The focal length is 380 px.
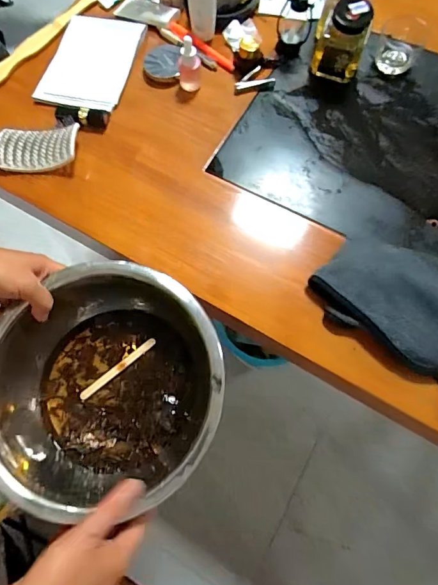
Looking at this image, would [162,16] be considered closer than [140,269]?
No

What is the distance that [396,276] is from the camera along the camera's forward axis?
45.5 cm

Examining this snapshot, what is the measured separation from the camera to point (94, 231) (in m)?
0.508

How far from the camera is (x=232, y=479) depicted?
1.083 metres

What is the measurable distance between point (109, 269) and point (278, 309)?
0.209 meters

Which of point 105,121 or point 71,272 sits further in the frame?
point 105,121

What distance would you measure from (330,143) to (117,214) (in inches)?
13.08

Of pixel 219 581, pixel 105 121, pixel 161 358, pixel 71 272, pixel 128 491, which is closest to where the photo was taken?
pixel 128 491

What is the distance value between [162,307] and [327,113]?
15.60 inches

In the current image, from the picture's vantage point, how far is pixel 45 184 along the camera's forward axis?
0.531 meters

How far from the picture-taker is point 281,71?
59.5cm

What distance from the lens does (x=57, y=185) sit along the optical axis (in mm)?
530

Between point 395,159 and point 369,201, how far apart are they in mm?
96

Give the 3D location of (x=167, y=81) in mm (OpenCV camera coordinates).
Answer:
(-83, -339, 587)

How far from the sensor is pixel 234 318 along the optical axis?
0.481m

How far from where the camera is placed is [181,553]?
100.1cm

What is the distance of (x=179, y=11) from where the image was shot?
0.615 metres

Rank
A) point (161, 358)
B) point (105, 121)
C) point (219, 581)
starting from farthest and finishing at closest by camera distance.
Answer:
point (219, 581), point (105, 121), point (161, 358)

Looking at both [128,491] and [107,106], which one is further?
[107,106]

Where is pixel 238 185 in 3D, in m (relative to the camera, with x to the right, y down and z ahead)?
(0.028, -0.152, 0.535)

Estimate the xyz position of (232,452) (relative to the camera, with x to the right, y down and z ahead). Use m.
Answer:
(0.035, 0.438, 1.090)

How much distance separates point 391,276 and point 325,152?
0.725 feet

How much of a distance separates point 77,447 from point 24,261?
222mm
